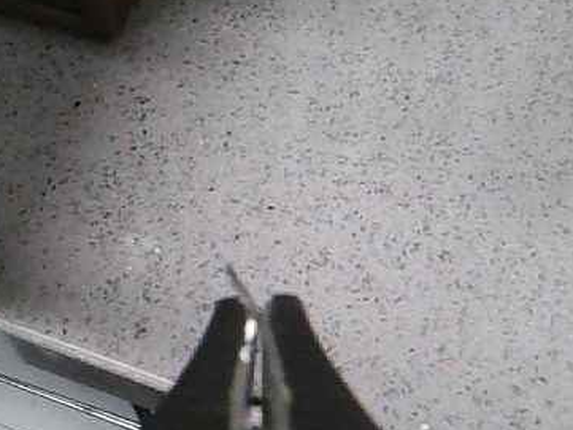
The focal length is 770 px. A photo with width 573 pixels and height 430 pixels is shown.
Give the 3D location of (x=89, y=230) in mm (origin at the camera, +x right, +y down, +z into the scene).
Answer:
(-72, 6, 285)

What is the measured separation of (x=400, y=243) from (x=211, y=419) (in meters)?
0.211

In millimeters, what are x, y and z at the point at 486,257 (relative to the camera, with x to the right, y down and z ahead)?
(72, 15, 286)

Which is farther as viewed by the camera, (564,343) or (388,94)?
(388,94)

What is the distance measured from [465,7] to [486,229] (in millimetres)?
110

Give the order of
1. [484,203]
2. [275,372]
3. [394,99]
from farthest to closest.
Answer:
[394,99] > [484,203] > [275,372]

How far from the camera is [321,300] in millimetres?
276

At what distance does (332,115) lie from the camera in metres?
0.313

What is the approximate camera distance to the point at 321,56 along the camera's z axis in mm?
326

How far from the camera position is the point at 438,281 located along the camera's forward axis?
28.2 centimetres

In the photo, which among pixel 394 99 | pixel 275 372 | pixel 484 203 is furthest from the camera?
pixel 394 99

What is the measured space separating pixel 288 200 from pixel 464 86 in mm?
92

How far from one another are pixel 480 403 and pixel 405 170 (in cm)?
8.9

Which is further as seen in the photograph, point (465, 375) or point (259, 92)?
point (259, 92)

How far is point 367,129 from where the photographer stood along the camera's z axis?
0.310 meters

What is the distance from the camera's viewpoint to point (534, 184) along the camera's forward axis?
0.988 ft

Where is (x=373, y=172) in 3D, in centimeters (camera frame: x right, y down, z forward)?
(3.4, -1.7, 30.1)

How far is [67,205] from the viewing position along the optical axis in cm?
28.9

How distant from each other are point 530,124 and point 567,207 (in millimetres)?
38

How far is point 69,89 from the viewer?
0.311m

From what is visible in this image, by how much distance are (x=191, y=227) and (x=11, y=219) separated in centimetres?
6.6

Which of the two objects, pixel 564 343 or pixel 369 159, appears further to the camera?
pixel 369 159

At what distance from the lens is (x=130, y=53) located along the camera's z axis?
0.322 m
